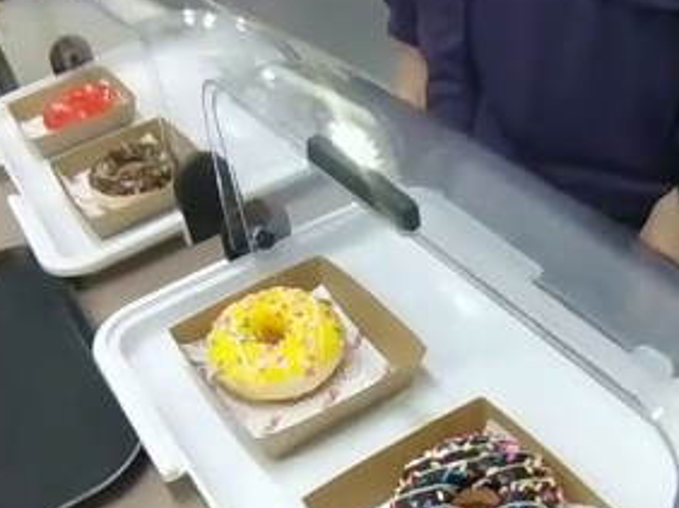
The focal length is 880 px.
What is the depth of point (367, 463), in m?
0.48
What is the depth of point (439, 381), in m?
0.56
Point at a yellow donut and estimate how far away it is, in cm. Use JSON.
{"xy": [280, 340], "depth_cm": 58.9}
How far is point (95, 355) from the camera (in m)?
0.60
